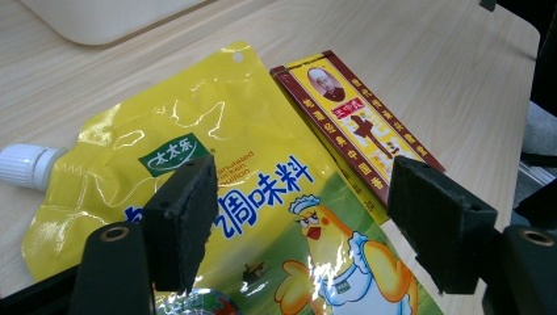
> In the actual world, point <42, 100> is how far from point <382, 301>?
approx 8.4 inches
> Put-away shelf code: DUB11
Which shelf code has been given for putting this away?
The shelf code for putting it away is DUB11.
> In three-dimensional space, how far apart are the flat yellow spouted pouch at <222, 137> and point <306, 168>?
The distance is about 2.0 inches.
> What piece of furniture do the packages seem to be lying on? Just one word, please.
Table
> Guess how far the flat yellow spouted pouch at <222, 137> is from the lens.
Roughly 6.5 inches.
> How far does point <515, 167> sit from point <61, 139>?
Roughly 13.1 inches in a straight line.
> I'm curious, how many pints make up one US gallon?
There are eight pints in one US gallon.
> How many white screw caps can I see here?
Just one
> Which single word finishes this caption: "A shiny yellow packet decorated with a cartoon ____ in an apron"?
Chicken
